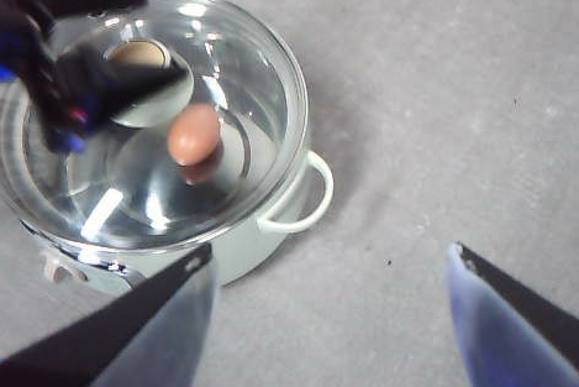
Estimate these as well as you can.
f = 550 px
What side-to-side motion aligns the claw with the egg at x=194, y=132 in inches? No need to be exact.
left by 5
Give the horizontal offset in the image from the fingertips to the lid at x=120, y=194. (in inches) No need to be exact.
left by 8
How far does the hand have to reach forward to get level with the egg at x=194, y=132 in inches? No need to be exact.
13
